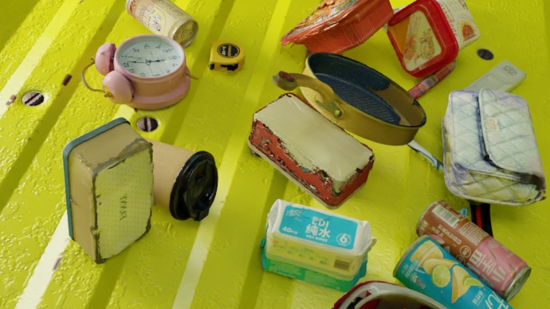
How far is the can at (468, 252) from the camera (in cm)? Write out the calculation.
Edge pixels: (423, 212), (522, 286)
Actual span ≈ 15.9 cm
Span in the image = √((522 − 423)² + (286 − 212)²) = 124 px
Focal length ≈ 730 px
Distance from the camera = focal length × actual span / span in the image = 730 × 15.9 / 124 = 93.6 cm
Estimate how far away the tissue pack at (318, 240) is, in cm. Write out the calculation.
Edge pixels: (262, 238), (367, 265)
Actual span ≈ 13.3 cm
Span in the image = √((367 − 262)² + (265 − 238)²) = 108 px
Distance from the camera = focal length × actual span / span in the image = 730 × 13.3 / 108 = 89.9 cm
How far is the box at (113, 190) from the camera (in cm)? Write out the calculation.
Edge pixels: (105, 123), (116, 255)
Actual span ≈ 15.4 cm
Span in the image = √((116 − 105)² + (255 − 123)²) = 132 px
Distance from the camera = focal length × actual span / span in the image = 730 × 15.4 / 132 = 85.2 cm
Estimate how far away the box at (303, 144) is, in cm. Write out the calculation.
Edge pixels: (258, 109), (361, 186)
Actual span ≈ 17.6 cm
Span in the image = √((361 − 258)² + (186 − 109)²) = 129 px
Distance from the camera = focal length × actual span / span in the image = 730 × 17.6 / 129 = 99.6 cm
